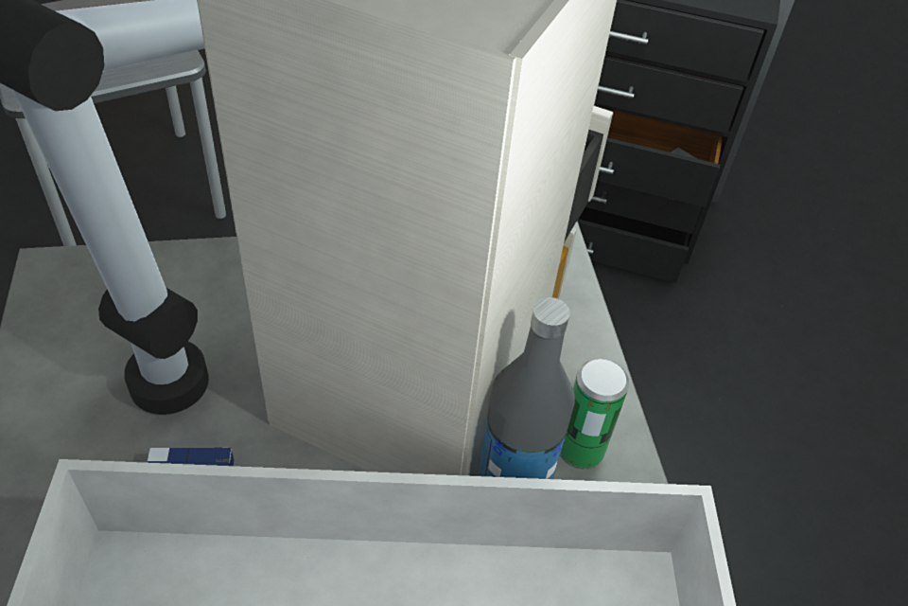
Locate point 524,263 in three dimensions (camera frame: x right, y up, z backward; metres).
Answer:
(0.060, 0.033, -0.747)

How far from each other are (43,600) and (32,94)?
42.7 cm

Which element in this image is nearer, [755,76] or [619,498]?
[619,498]

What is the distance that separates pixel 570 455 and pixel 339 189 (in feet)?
1.443

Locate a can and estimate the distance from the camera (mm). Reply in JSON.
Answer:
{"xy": [594, 412], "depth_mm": 881}

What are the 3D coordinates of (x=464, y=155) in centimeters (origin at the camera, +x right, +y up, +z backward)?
(0.7, 9.7, -58.0)

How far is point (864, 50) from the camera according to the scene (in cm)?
311.2

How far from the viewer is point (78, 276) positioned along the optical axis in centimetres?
110.3

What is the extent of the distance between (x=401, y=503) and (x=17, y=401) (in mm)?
467

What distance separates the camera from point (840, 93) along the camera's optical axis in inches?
115.08

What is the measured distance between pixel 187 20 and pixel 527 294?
41.0 cm

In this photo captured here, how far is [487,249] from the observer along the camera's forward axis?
63.1 centimetres

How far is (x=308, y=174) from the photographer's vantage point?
66.2 cm

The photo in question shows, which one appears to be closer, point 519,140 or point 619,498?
point 519,140

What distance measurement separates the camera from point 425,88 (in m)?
0.557

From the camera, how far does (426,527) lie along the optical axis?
2.837 feet

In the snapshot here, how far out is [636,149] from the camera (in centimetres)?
198.8

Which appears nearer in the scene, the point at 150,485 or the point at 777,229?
the point at 150,485
